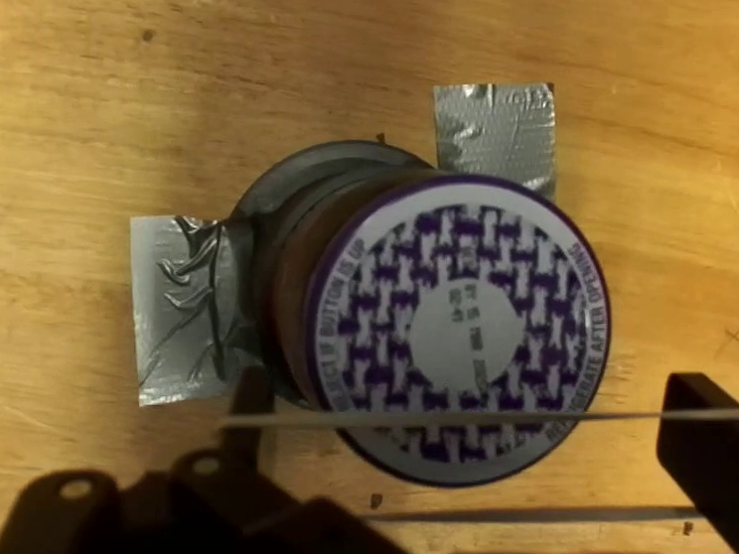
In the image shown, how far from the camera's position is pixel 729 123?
12.05 inches

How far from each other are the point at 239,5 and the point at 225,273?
0.097m

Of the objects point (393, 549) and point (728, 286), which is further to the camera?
point (728, 286)

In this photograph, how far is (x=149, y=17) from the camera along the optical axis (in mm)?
257

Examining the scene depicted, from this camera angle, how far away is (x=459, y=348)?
147 mm

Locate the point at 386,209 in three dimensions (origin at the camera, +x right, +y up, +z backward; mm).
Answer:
(3, 13, -141)

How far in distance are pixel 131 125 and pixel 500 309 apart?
168mm

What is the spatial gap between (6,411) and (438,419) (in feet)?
0.605

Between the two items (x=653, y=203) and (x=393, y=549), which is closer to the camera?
(x=393, y=549)

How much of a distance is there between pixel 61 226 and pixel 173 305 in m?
0.048

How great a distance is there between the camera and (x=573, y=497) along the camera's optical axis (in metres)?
0.304

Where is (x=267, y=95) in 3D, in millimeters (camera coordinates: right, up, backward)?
(-38, 66, -267)

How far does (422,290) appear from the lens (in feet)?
0.474

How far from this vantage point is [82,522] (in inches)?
3.81

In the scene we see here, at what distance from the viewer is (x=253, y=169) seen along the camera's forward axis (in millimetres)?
269

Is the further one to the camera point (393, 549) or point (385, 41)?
point (385, 41)

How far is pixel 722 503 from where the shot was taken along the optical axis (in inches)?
5.43
